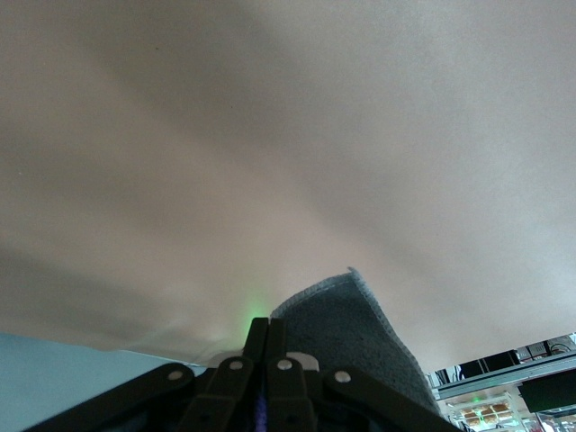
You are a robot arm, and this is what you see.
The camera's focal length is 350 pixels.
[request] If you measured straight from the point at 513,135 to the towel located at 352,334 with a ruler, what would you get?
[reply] I get 36.6cm.
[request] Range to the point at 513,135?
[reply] Looks like 40.5cm.
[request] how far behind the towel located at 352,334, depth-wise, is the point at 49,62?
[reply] Roughly 12.0cm farther from the camera.
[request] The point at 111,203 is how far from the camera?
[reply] Looks like 41.8cm.
